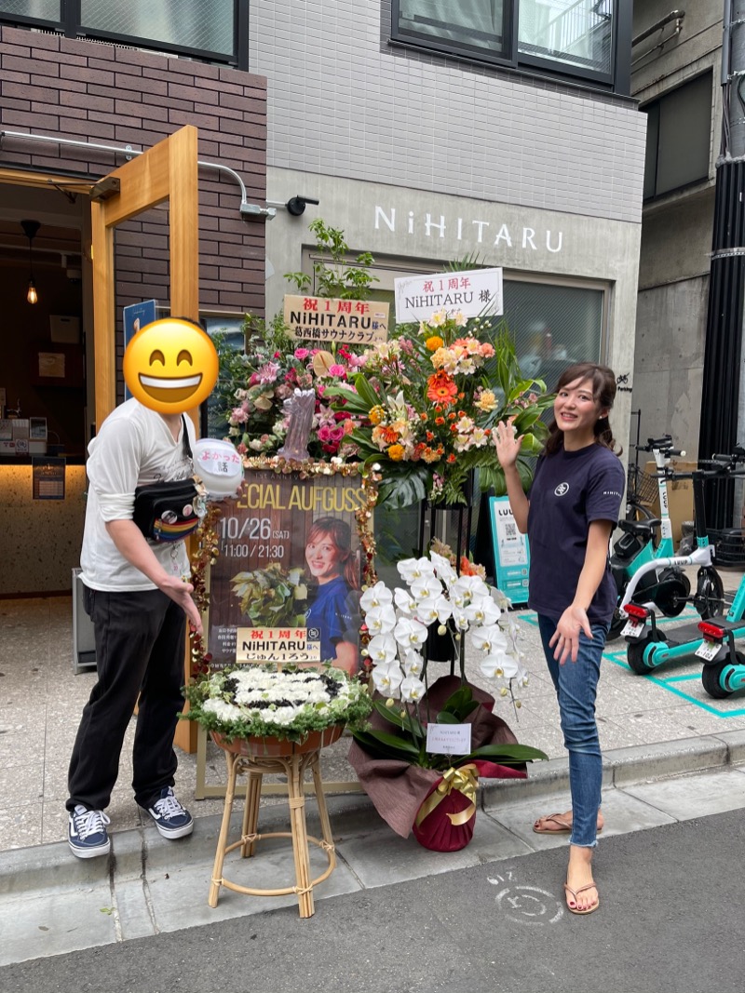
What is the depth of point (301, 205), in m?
6.062
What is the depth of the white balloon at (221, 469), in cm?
315.0
